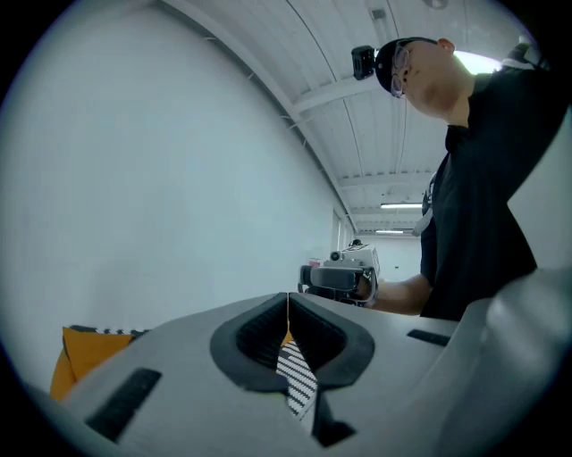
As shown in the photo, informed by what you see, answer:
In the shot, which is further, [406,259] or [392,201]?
[406,259]

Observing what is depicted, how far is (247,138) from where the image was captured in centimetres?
89.8

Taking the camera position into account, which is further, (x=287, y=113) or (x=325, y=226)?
(x=325, y=226)

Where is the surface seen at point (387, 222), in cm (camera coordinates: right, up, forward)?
(368.1, 21.1, 432.5)

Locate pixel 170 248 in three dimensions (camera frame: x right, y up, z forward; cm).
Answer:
(-55.8, -9.6, 51.9)

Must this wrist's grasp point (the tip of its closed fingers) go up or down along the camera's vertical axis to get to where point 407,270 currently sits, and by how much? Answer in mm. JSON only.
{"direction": "down", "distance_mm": 1557}

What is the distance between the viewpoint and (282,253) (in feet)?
4.237

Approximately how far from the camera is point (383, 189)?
259.4cm

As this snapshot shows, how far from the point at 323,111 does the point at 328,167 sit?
2.883 ft

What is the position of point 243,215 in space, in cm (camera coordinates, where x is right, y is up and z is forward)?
(-30.4, 8.9, 90.1)

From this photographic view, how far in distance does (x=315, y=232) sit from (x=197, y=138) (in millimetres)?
1761

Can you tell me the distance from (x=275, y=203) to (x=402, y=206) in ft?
9.748

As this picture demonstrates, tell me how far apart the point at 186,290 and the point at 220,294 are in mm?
219

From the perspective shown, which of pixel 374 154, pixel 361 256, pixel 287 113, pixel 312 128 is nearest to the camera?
pixel 361 256

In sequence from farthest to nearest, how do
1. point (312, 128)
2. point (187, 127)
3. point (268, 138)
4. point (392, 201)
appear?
point (392, 201), point (312, 128), point (268, 138), point (187, 127)

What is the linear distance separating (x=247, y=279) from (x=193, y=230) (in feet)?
1.684

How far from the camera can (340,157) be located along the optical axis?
6.432ft

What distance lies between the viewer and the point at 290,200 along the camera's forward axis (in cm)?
139.8

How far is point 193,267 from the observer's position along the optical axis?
0.614m

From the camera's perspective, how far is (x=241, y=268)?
88.8 centimetres

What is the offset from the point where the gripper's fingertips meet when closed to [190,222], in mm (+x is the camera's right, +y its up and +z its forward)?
(-508, 83, 499)

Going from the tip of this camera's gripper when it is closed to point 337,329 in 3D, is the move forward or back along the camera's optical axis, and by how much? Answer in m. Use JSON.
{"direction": "back", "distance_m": 0.050}

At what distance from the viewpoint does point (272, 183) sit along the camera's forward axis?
3.771 ft

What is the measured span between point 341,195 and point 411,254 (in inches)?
165.87

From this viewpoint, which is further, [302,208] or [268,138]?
[302,208]

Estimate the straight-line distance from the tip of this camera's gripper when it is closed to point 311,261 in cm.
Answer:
155.4

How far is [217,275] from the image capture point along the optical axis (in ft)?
2.411
